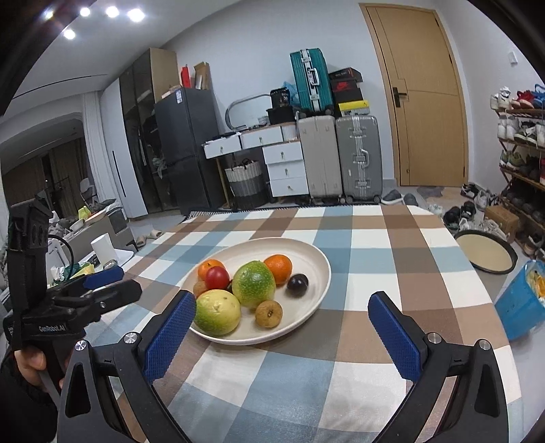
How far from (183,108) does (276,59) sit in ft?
3.915

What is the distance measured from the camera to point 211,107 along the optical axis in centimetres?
215.2

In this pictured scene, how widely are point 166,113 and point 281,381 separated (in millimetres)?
2748

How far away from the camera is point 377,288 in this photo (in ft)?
0.830

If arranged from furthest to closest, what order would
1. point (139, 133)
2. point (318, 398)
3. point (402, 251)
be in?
1. point (139, 133)
2. point (402, 251)
3. point (318, 398)

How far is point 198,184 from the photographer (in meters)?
2.237

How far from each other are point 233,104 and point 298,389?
2.683 meters

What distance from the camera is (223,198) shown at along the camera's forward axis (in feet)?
8.097

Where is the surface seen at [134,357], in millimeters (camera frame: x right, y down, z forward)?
(-52, 43, 51)

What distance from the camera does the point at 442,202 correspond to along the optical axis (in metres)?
1.571

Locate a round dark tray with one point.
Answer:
(485, 250)

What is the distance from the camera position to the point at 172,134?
2.026 metres

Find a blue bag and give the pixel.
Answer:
(521, 303)

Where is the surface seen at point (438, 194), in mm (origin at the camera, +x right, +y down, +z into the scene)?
(1680, -440, 1750)

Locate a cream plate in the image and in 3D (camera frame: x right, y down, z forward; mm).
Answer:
(316, 258), at (51, 34, 307)

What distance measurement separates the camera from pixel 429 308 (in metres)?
0.197

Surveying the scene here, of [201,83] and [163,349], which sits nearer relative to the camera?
[163,349]

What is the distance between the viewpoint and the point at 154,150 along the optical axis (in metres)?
2.352

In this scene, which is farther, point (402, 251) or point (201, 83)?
point (201, 83)

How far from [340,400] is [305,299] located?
0.140 meters
